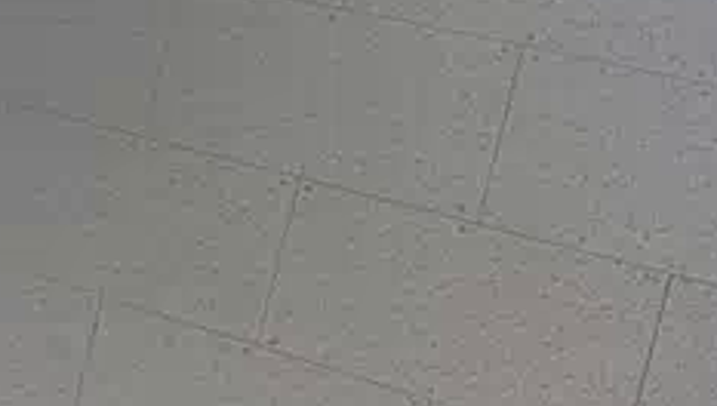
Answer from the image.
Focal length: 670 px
Estimate the distance that separates point (84, 32) and point (26, 216).
A: 14 inches
B: 8 inches
C: 4 inches
D: 2 inches
=> A
Estimate the distance that separates point (106, 96) and point (167, 324).
A: 8 inches
B: 17 inches
C: 71 inches
D: 35 inches
=> B
Estimate the distance that separates point (226, 66) and point (416, 35).
A: 26 inches
B: 13 inches
C: 18 inches
D: 9 inches
=> B
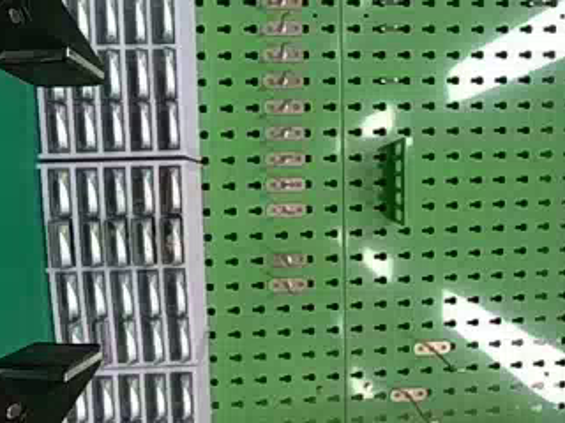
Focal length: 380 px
Estimate the distance that separates point (269, 360) and point (320, 233).
A: 11 inches
B: 4 inches
C: 6 inches
=> A
Estimate the distance that separates point (320, 314) and point (293, 159).
A: 6 inches
B: 13 inches
=> B
Estimate the distance that separates point (46, 99) and point (350, 360).
A: 28 inches
B: 56 inches
=> A
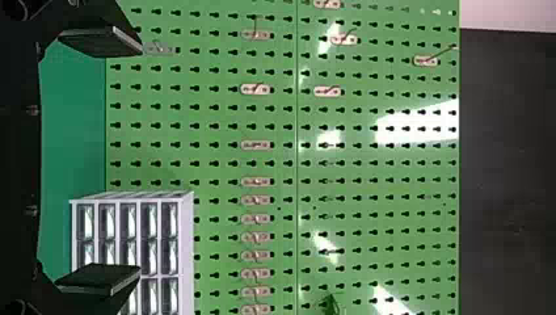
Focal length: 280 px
Estimate the distance that separates point (480, 20) and point (451, 295).
A: 61 inches
B: 36 inches
=> B
Estimate the distance that separates point (363, 294) and point (516, 293).
A: 12 inches
B: 3 inches
C: 6 inches
D: 23 inches
=> D
Estimate the distance that separates point (550, 185) and point (386, 286).
A: 27 inches
B: 58 inches
=> A
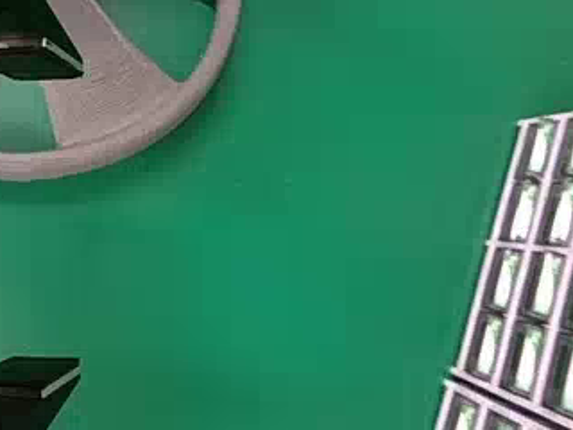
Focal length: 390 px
Estimate the distance that separates point (405, 126) and point (493, 104).
A: 6 inches
B: 11 inches
=> A
Estimate the distance that separates point (341, 334) and point (138, 328).
A: 8 inches
B: 6 inches
=> A
Estimate the distance that separates point (192, 128) and point (212, 326).
A: 4 inches
B: 18 inches
C: 7 inches
D: 11 inches
=> C
